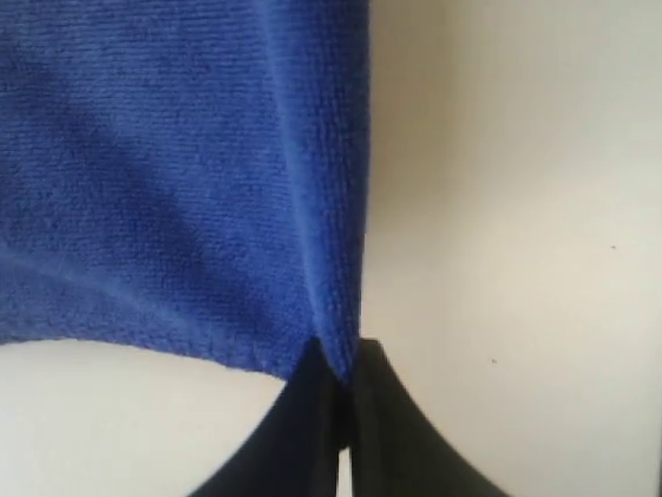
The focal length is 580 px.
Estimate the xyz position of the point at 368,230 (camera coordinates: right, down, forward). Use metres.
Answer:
(0.010, -0.005, 0.148)

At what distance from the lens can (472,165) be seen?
0.477ft

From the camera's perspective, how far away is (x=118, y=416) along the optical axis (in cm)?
15.6

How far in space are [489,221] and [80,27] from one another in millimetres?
107

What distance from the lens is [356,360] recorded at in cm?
10.4

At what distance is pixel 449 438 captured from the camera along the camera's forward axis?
165 millimetres

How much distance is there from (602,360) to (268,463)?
12.1 cm

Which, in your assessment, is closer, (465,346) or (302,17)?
(302,17)

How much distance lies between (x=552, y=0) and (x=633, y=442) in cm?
12.4

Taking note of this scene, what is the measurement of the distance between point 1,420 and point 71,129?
0.078 m

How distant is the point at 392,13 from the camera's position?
0.134m

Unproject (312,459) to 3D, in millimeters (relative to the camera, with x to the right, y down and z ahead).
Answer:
(-2, 27, 76)

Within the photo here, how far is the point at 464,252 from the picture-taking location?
15.1 centimetres

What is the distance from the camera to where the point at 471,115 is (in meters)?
0.142

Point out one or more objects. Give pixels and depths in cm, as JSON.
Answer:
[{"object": "blue towel", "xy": [159, 170], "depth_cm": 13.9}]

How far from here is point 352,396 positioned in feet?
0.308
